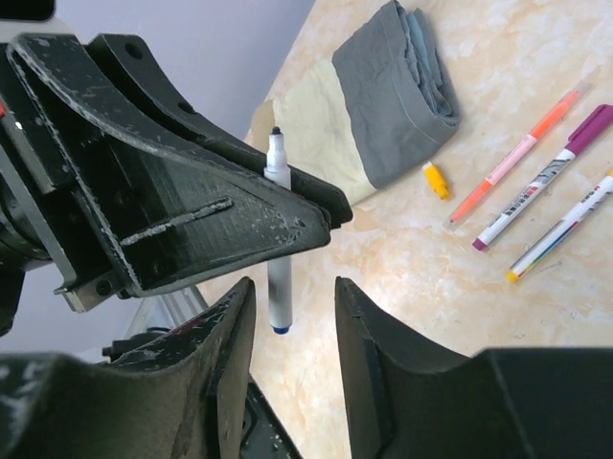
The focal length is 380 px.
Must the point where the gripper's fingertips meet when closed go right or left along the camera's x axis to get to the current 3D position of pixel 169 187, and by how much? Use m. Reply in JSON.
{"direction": "left", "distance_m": 0.047}

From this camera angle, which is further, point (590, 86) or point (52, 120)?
point (590, 86)

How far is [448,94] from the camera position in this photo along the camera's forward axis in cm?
37.6

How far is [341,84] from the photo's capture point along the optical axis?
45.1 cm

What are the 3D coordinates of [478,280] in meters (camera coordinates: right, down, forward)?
(0.143, 0.040, 0.311)

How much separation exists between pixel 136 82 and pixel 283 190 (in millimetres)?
73

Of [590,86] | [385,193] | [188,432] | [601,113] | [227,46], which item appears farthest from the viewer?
[227,46]

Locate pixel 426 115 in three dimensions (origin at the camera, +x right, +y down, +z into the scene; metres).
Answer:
(0.111, -0.109, 0.346)

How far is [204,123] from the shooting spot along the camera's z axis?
147mm

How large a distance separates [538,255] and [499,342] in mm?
73

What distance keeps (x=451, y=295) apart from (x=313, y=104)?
0.947 ft

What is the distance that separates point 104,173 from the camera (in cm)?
13.7

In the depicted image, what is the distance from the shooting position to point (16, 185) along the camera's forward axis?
13.3 cm

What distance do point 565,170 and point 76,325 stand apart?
0.79 m

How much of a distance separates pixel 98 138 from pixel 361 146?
1.034ft

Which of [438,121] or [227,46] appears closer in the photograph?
[438,121]

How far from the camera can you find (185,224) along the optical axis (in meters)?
0.14

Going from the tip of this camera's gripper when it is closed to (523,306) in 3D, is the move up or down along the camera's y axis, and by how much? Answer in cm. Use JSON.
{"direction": "down", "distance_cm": 3.6}

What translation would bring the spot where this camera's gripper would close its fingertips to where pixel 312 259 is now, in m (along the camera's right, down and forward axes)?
(0.011, 0.013, 0.306)

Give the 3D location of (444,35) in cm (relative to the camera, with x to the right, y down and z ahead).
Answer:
(15.1, -21.4, 40.4)

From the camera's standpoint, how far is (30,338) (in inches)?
26.19

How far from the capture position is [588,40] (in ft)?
0.99

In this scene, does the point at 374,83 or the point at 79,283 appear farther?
the point at 374,83

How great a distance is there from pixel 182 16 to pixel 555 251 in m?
0.60

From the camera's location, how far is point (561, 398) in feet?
0.10

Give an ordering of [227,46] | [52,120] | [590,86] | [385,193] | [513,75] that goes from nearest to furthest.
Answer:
[52,120], [590,86], [513,75], [385,193], [227,46]

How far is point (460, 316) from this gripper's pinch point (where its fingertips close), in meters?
0.22
